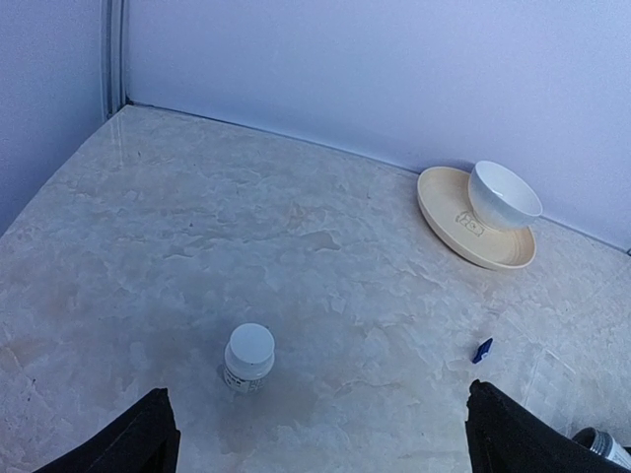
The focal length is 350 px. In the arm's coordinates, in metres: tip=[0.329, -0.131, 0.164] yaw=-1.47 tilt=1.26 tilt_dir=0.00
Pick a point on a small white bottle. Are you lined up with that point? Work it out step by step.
Small white bottle: at (248, 354)
Spot straight below the gripper: (255, 468)
Offset right in the image ≈ -0.016 m
Offset up in the image ≈ 0.063 m
Image right, in the arm's axes = (cos(yaw), sin(yaw)) = (cos(-1.47), sin(-1.47)) = (0.101, -0.995)
Image up, in the arm's axes = (-sin(yaw), cos(yaw)) = (0.995, 0.101)
Move = offset right * image right + offset up * image up = -0.016 * (0.101, -0.995) + 0.063 * (0.995, 0.101) = (0.061, 0.022) m
Goal = tip + move = (0.329, -0.131) + (0.061, 0.022) = (0.390, -0.109) m
Length of the move = sqrt(0.061^2 + 0.022^2) = 0.065 m
Lined up (within 0.02 m)? 0.065 >= 0.02, so no
